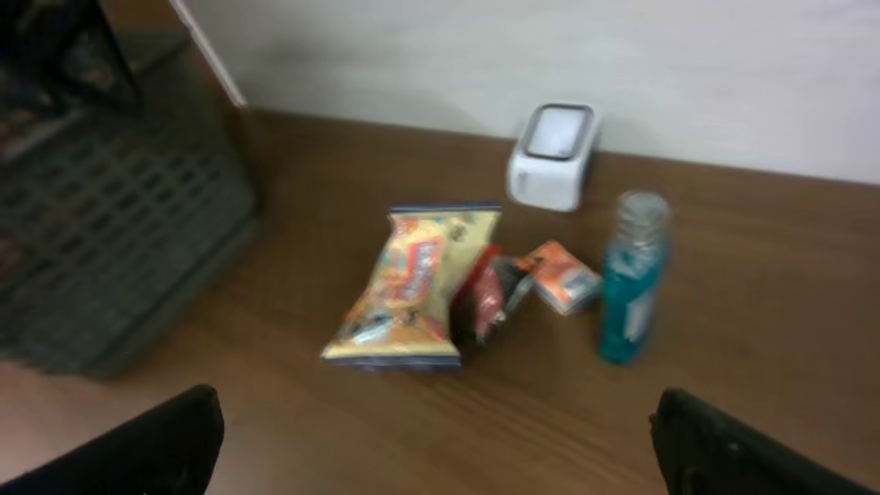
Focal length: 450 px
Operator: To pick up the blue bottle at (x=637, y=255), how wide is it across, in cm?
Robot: About 4.1 cm.
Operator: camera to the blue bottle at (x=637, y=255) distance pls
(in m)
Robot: Roughly 0.330 m from the viewpoint.
